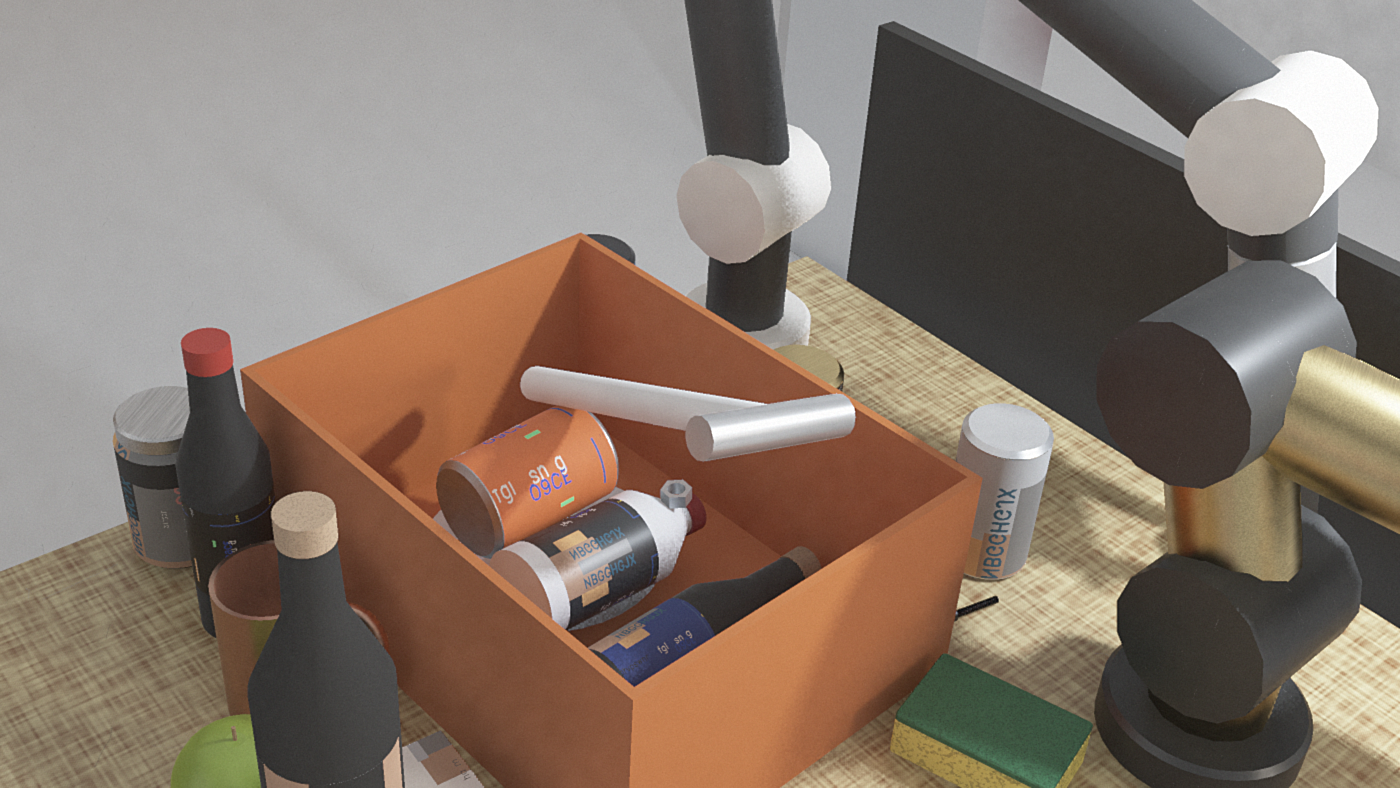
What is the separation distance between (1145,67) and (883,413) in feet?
1.41

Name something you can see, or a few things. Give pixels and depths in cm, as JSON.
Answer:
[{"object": "bottle", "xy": [219, 464], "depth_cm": 103.9}]

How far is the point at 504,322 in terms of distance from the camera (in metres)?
1.25

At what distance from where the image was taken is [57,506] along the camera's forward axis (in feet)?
7.22

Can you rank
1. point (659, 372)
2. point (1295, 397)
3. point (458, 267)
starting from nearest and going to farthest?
point (1295, 397) < point (659, 372) < point (458, 267)

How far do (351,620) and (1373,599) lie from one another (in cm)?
86.3

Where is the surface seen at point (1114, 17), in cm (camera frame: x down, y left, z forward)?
(-24.4, -26.8, 105.0)

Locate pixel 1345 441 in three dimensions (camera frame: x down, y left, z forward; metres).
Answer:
(0.027, -0.367, 0.923)

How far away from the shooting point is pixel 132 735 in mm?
1049

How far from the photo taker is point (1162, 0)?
1.04 meters

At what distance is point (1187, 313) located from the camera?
0.93 metres

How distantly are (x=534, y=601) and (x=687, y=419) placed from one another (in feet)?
0.55

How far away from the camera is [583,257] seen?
1268 mm

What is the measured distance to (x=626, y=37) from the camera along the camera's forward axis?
359.3 cm

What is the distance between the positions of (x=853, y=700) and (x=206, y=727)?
1.330 feet

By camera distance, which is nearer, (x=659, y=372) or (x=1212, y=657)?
(x=1212, y=657)

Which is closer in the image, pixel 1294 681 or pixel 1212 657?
pixel 1212 657

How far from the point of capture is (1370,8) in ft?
10.40
